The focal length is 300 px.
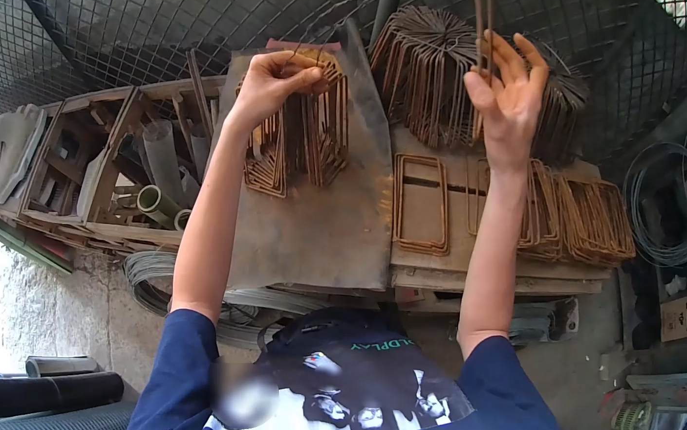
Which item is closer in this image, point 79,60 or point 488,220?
point 488,220

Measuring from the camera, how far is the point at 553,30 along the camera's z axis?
0.632m

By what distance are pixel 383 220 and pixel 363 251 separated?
70 millimetres

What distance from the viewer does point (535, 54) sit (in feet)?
0.733

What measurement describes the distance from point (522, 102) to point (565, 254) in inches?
17.90

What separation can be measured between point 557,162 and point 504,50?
55.8 cm

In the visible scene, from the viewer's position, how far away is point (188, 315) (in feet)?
0.940

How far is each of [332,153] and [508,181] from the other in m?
0.380

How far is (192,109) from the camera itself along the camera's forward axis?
1.015 m

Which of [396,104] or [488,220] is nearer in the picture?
[488,220]

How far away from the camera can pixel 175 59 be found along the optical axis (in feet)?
3.133

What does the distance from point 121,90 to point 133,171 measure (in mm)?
354

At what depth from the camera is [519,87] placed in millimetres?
247

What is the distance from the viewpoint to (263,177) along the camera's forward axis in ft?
1.804

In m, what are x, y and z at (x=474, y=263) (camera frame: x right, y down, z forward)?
(0.168, 0.061, 0.354)

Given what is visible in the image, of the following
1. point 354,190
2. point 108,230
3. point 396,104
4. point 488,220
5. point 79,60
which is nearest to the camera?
point 488,220

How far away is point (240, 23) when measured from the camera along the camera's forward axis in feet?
2.649

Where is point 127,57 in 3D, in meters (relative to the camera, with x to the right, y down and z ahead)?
(-0.896, -0.677, 0.893)

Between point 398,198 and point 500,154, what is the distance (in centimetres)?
30.8

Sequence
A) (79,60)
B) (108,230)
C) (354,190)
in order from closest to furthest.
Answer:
1. (354,190)
2. (108,230)
3. (79,60)

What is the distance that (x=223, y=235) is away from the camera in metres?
0.346

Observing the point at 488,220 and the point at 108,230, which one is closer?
the point at 488,220

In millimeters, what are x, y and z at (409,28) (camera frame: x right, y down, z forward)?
(137, -361, 494)
